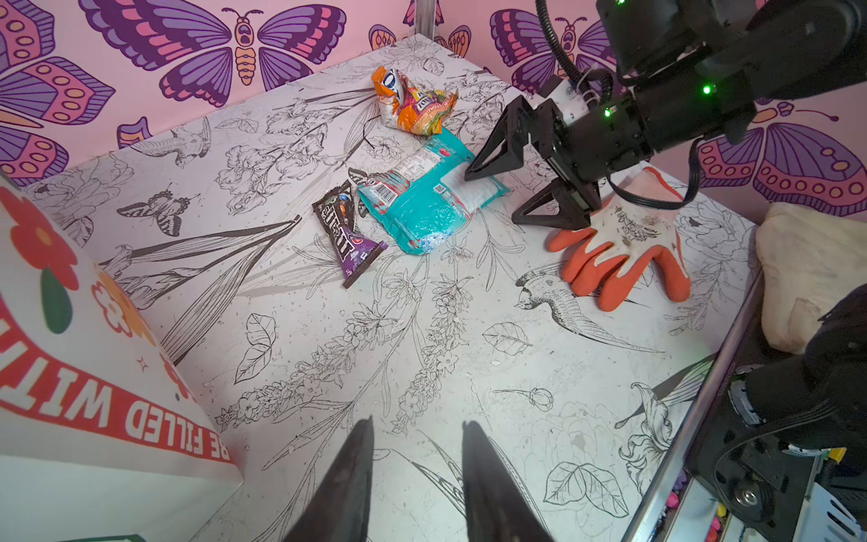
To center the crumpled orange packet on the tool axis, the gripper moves 0.7 cm to the left and 8.2 cm up.
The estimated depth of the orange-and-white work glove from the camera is 35.7 cm.
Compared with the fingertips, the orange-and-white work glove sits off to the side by 24.3 cm to the right.
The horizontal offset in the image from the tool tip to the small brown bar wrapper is 8.1 cm to the left.
